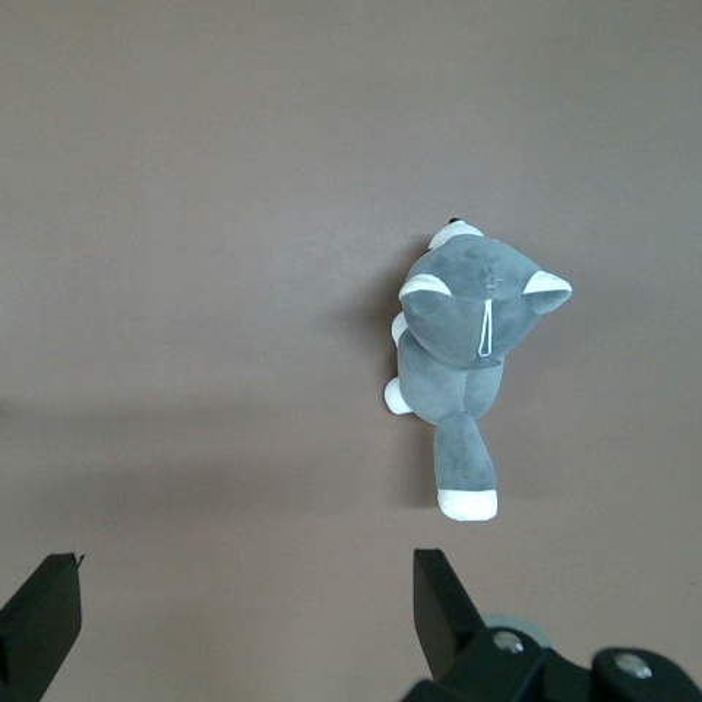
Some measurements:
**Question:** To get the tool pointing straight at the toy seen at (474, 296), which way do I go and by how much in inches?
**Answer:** Right: 6.6 inches, up: 2.8 inches.

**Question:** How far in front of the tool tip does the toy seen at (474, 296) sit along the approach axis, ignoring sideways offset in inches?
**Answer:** Approximately 11.8 inches.

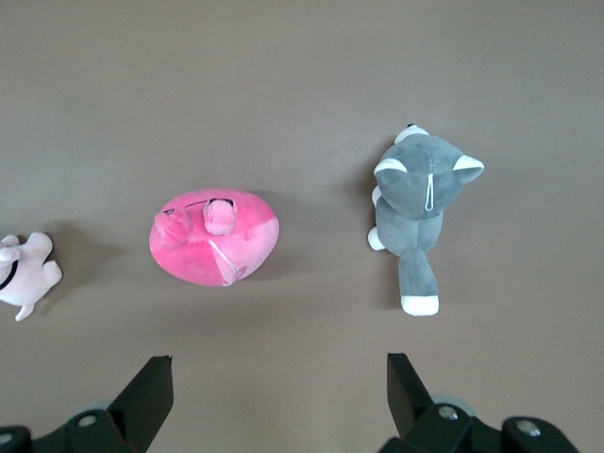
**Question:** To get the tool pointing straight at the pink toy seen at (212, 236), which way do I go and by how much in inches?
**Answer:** Left: 4.0 inches, up: 0.6 inches.

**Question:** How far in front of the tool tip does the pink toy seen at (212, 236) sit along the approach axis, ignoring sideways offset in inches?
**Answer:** Approximately 11.7 inches.

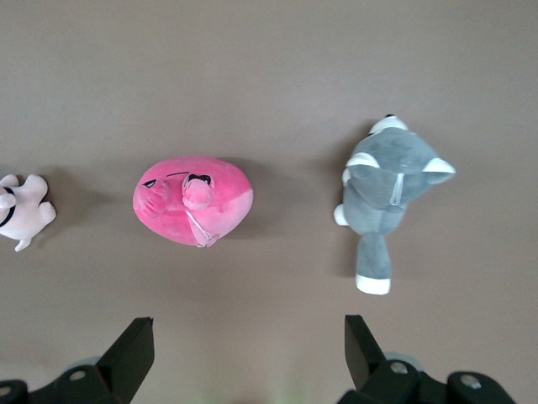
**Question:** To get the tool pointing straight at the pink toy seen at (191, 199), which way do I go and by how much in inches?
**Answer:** Left: 3.5 inches, up: 1.4 inches.

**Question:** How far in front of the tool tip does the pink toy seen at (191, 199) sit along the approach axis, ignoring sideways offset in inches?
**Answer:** Approximately 10.1 inches.

